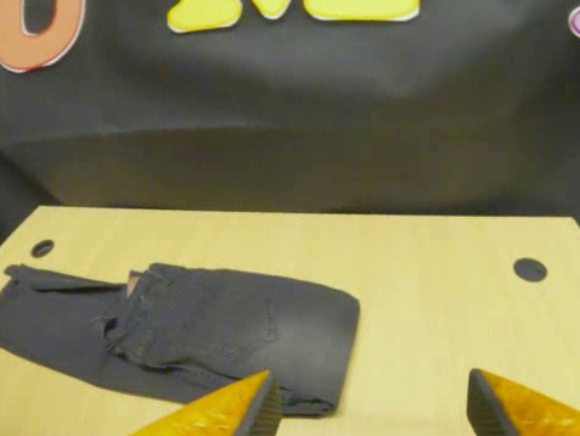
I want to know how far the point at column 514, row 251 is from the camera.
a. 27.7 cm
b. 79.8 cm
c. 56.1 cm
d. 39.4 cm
c
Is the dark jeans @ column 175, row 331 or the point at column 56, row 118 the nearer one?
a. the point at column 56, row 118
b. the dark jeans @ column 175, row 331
b
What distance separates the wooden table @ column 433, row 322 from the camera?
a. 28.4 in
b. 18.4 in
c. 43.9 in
b
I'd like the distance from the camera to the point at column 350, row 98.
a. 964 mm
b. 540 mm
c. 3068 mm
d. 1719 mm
b
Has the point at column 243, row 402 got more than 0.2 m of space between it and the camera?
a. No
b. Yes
a
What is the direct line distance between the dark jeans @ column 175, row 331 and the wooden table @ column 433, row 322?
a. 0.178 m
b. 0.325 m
b
